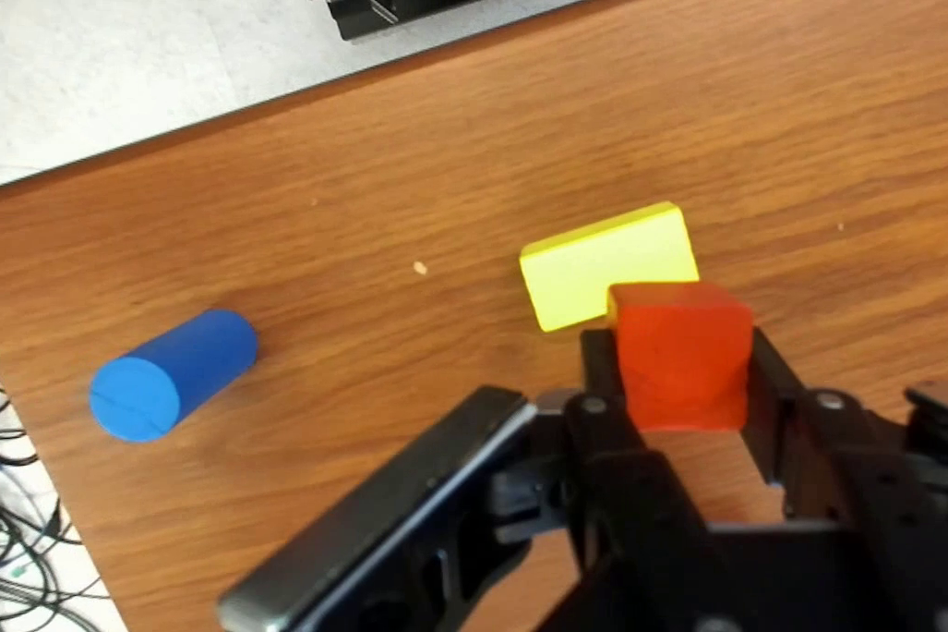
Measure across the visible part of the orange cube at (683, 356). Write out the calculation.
True span ≈ 3.1 cm
Edges: (618, 356), (750, 356)
Span in pixels = 750 - 618 = 132 px
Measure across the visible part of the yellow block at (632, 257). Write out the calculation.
True span ≈ 5.9 cm
Edges: (529, 290), (689, 240)
Span in pixels = √((689 - 529)² + (290 - 240)²) = 168 px
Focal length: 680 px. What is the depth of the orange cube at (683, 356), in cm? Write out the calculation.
Depth = focal length · true span / span in pixels = 680 · 3.1 / 132 = 16.0 cm
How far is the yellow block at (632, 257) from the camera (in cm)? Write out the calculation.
Depth = focal length · true span / span in pixels = 680 · 5.9 / 168 = 23.9 cm
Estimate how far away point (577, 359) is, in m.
0.28
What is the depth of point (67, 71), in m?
0.95
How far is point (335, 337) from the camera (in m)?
0.28
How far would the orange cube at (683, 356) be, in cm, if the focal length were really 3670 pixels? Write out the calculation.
Depth = focal length · true span / span in pixels = 3670 · 3.1 / 132 = 86.2 cm
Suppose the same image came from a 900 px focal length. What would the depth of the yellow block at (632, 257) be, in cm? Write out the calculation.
Depth = focal length · true span / span in pixels = 900 · 5.9 / 168 = 31.6 cm
